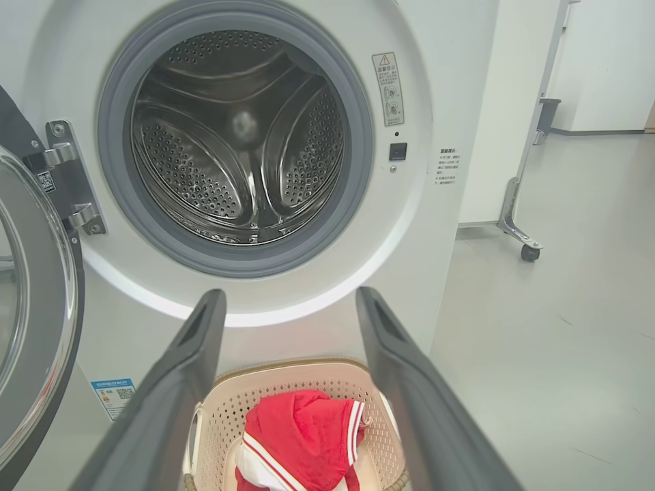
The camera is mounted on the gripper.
> Give me the range from the camera to the point at [131, 101]. Report lengths in centimetres.
36.0 cm
> What's the depth to the point at [282, 342] (centimetres)?
54.5 cm
> Depth check: which is nearer the camera, the point at [338, 371] or the point at [160, 42]?
The point at [160, 42]
> Distance, the point at [338, 371] to the point at [424, 279] (centimetres)?
20.1 cm
> Find the depth of the point at [114, 86]. Report lengths in centimetres.
34.2 cm
